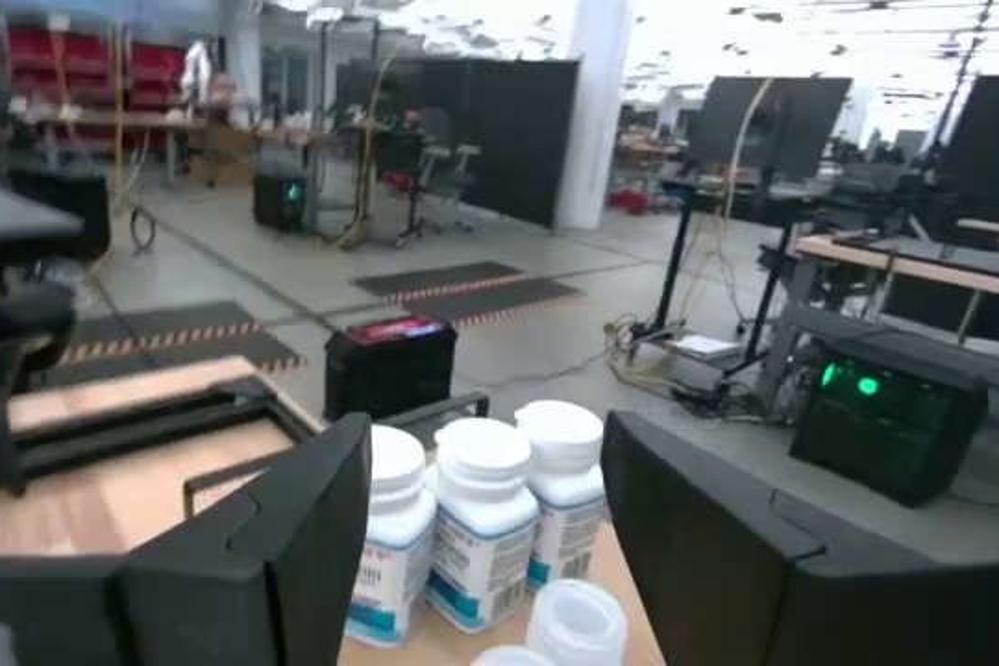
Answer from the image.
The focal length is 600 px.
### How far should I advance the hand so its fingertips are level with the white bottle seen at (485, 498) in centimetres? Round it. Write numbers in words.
Eleven centimetres.

